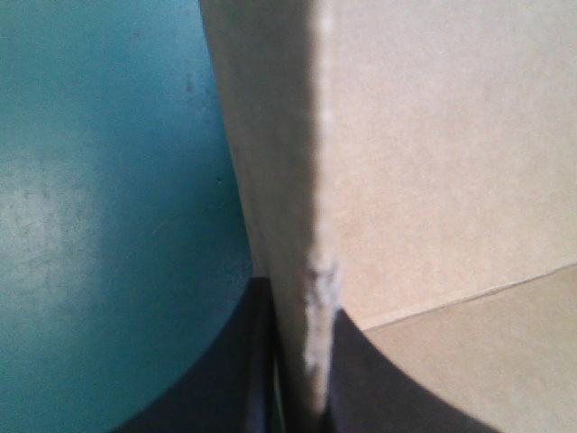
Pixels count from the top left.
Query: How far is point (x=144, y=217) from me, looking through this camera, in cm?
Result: 22.7cm
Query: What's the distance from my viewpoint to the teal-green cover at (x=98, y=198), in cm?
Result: 22.3cm
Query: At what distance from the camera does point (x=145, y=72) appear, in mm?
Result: 219mm
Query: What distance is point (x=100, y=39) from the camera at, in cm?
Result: 21.5cm
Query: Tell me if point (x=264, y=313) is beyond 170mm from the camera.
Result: nope
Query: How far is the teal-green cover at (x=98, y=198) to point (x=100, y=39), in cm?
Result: 7.7cm
